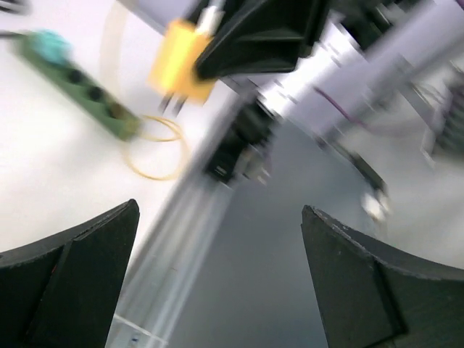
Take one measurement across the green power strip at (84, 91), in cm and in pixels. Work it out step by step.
Actual span ≈ 25.2 cm
Endpoints: (19, 35), (134, 133)
Apparent span = √((134 − 19)² + (133 − 35)²) = 151 px
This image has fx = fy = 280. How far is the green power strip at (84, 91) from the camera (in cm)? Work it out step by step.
Distance = focal length × actual span / apparent span = 280 × 25.2 / 151 = 46.7 cm
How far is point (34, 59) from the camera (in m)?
0.488
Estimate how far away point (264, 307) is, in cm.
51.0
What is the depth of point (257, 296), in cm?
51.3
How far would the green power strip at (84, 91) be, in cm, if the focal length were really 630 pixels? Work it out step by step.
Distance = focal length × actual span / apparent span = 630 × 25.2 / 151 = 105.1 cm
